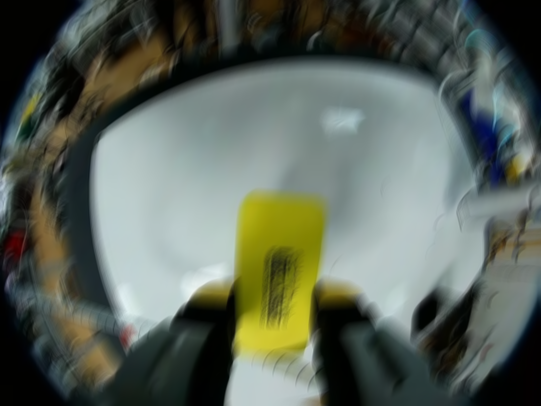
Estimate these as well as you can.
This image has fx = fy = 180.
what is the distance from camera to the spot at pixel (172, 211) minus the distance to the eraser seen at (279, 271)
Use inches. 3.8 inches.
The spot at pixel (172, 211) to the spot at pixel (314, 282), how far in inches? 7.2 inches.
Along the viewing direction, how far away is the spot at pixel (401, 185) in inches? 8.5 inches.
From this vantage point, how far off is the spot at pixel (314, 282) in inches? 3.8 inches.
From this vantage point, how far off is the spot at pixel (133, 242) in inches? 7.3 inches.
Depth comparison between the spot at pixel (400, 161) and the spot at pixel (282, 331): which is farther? The spot at pixel (400, 161).
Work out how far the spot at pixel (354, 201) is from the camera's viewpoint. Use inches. 8.2 inches.
